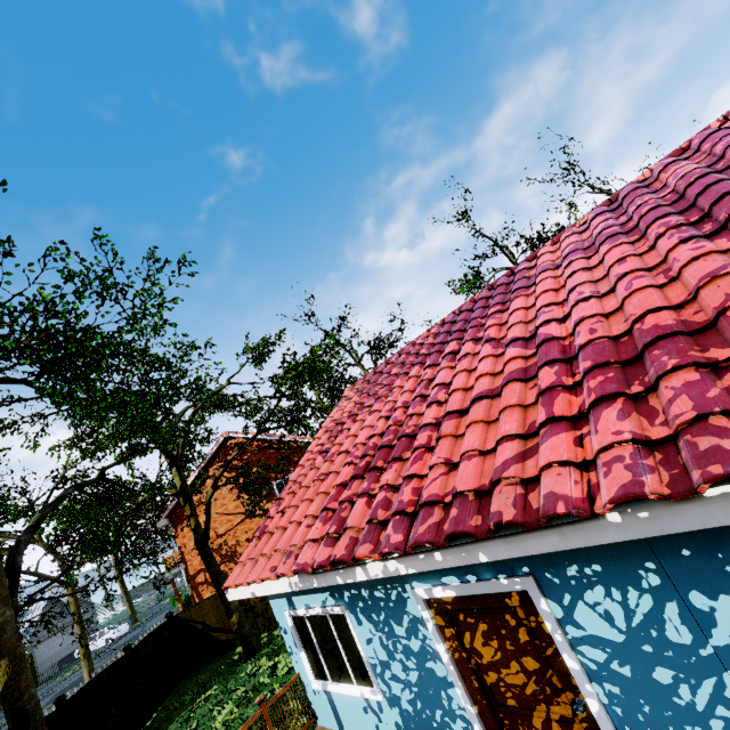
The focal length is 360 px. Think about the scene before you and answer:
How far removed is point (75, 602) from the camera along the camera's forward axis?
23.7 meters

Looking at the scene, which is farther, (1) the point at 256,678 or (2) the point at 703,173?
(1) the point at 256,678

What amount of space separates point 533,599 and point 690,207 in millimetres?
5030

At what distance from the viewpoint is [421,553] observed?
3.81 m

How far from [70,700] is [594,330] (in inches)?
662

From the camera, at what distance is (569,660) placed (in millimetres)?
3539

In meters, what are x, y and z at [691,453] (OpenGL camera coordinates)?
(2.12, -0.57, -2.37)

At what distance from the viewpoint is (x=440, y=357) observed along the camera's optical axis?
7422 mm

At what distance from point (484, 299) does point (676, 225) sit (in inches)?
150

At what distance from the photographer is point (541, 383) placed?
4.09m

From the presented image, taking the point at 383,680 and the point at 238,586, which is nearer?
the point at 383,680

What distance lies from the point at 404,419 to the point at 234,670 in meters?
14.0

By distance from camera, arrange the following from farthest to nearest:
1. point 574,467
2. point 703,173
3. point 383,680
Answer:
point 383,680, point 703,173, point 574,467

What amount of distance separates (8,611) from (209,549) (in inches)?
318

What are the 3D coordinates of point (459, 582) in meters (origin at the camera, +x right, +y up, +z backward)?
(1.11, -2.56, -4.31)

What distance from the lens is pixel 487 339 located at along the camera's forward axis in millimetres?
6020

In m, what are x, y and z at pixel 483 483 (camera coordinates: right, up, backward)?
(1.22, -1.22, -3.76)

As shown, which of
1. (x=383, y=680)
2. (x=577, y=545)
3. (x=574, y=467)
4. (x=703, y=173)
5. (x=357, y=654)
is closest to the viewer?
(x=577, y=545)

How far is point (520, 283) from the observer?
6.84 meters

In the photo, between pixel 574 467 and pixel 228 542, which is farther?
pixel 228 542

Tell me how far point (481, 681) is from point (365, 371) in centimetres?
4662

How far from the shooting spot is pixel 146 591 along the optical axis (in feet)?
230

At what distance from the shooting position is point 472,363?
19.8 ft
